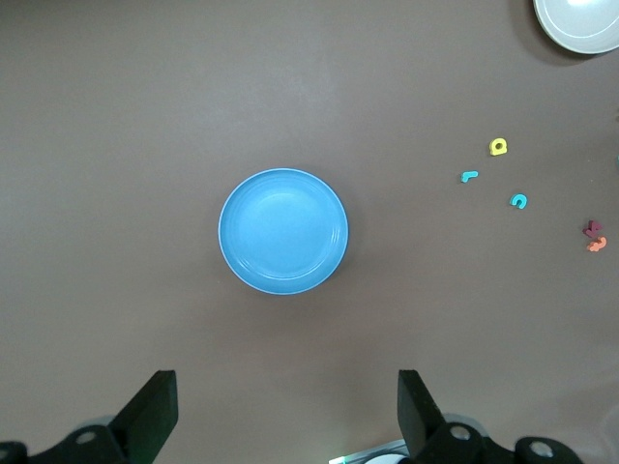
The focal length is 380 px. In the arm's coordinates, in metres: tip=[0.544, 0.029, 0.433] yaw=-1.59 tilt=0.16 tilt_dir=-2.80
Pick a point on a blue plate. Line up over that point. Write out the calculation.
Blue plate: pixel (282, 219)
Where the gripper would land: (289, 211)
Error right in the image ≈ -0.012 m
Error up in the image ≈ -0.013 m
Image right, in the arm's axes = (cos(yaw), sin(yaw)) = (cos(-1.59), sin(-1.59)) = (-0.019, -1.000)
Image up, in the arm's axes = (-sin(yaw), cos(yaw)) = (1.000, -0.019)
Move = error right × image right + error up × image up = -0.012 × (-0.019, -1.000) + (-0.013) × (1.000, -0.019) = (-0.013, 0.012) m
Target = tip + move = (0.544, 0.029) + (-0.013, 0.012) = (0.531, 0.041) m
Length of the move = √((-0.013)² + 0.012²) = 0.018 m
Lined up to begin with (within 0.02 m)? 0.018 < 0.02, so yes
